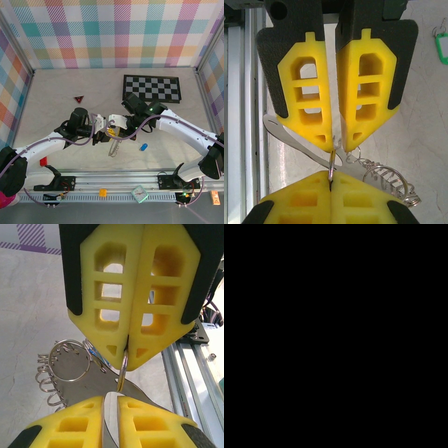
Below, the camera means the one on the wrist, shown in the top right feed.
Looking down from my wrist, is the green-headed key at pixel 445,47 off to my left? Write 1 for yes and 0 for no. 0
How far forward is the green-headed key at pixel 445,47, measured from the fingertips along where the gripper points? 215 mm.
